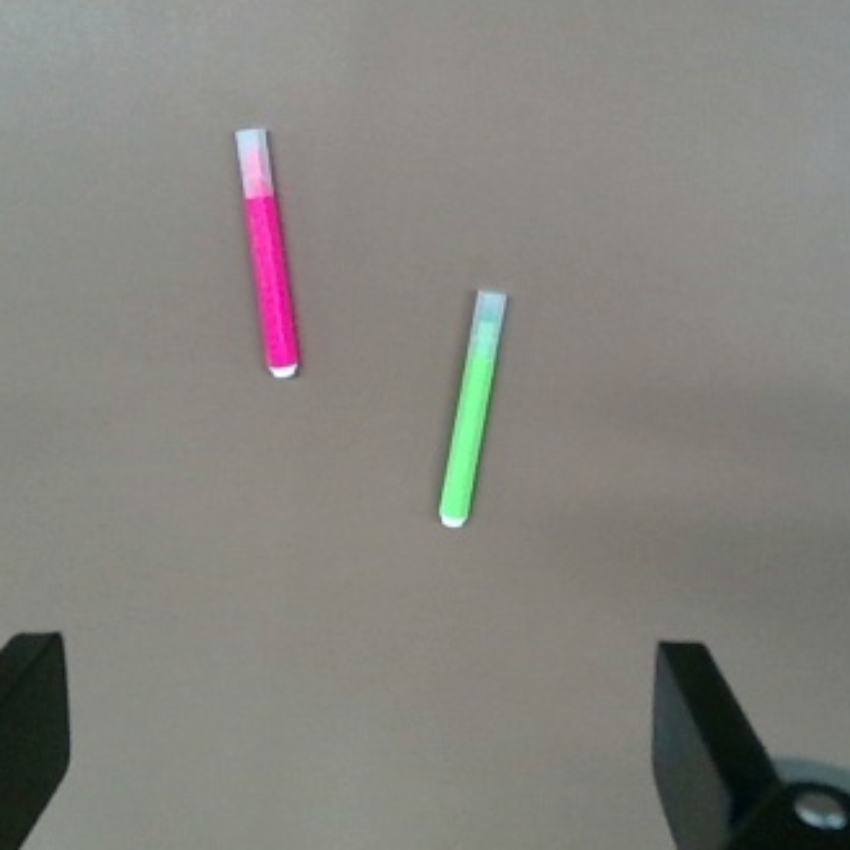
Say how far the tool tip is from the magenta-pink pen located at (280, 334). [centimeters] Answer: 38.1 centimeters
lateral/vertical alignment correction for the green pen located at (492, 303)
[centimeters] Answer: right by 4.3 centimeters, then up by 1.5 centimeters
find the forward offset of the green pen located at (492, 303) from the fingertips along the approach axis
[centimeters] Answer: 37.7 centimeters
